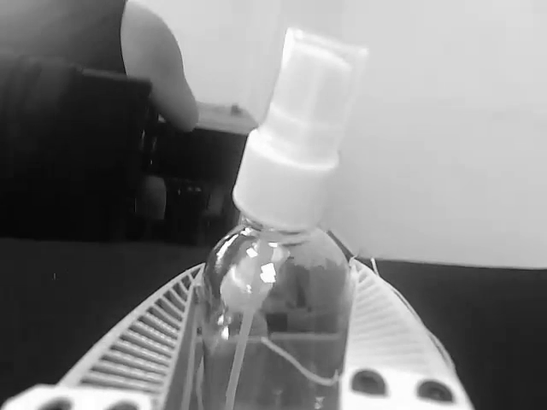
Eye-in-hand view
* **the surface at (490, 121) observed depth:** 83 cm
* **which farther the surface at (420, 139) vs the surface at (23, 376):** the surface at (420, 139)
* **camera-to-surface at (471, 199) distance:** 86 cm
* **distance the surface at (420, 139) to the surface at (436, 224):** 23 cm
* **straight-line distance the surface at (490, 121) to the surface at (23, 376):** 90 cm
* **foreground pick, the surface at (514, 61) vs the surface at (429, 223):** the surface at (514, 61)
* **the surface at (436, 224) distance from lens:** 96 cm
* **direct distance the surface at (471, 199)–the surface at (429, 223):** 14 cm
